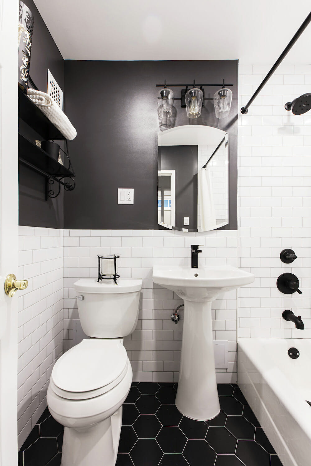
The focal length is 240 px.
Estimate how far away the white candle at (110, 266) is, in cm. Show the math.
Opposite edges: (109, 256), (109, 275)
True size: about 12.6 cm
Size in pixels = 275 - 256 = 19 px
Distance from the camera = focal length * true size / size in pixels = 240 * 12.6 / 19 = 159.2 cm
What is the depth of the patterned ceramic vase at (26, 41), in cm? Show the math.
Opposite edges: (25, 4), (25, 92)
True size: about 35.5 cm
Size in pixels = 92 - 4 = 88 px
Distance from the camera = focal length * true size / size in pixels = 240 * 35.5 / 88 = 96.8 cm
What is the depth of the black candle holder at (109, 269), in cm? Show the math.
Opposite edges: (115, 254), (115, 284)
True size: about 20.0 cm
Size in pixels = 284 - 254 = 30 px
Distance from the camera = focal length * true size / size in pixels = 240 * 20.0 / 30 = 160.0 cm
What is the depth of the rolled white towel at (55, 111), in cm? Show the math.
Opposite edges: (31, 88), (75, 137)
True size: about 32.4 cm
Size in pixels = sqrt((75 - 31)^2 + (137 - 88)^2) = 66 px
Distance from the camera = focal length * true size / size in pixels = 240 * 32.4 / 66 = 117.8 cm
